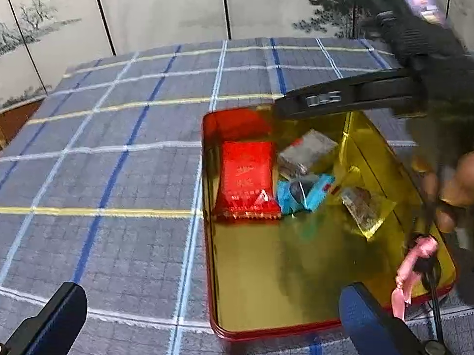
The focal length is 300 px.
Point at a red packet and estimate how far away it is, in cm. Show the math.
Location: (245, 179)
Endpoints: (219, 181), (272, 180)
Size in pixels = sqrt((272 - 219)**2 + (181 - 180)**2) = 53 px
True size ~ 5.1 cm
Distance from the camera = focal length * true size / size in pixels = 300 * 5.1 / 53 = 28.9 cm
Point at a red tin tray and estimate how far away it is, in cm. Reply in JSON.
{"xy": [264, 290], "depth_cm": 22.6}
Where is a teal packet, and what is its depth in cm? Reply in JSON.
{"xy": [301, 193], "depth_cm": 25.1}
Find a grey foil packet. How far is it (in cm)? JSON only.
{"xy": [306, 153], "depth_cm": 28.5}
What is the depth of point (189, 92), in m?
0.46
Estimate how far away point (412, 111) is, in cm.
12.1
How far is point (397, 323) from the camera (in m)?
0.07
